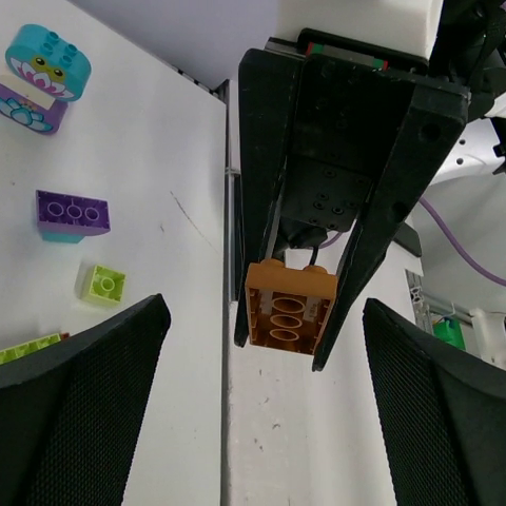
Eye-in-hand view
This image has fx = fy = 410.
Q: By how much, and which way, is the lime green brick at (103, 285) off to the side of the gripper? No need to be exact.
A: left: 0.16 meters
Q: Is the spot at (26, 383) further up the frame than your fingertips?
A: no
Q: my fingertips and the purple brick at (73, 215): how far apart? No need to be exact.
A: 0.30 meters
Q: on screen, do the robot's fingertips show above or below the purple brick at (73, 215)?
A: below
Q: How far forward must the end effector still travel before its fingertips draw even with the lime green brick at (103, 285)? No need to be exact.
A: 0.15 meters
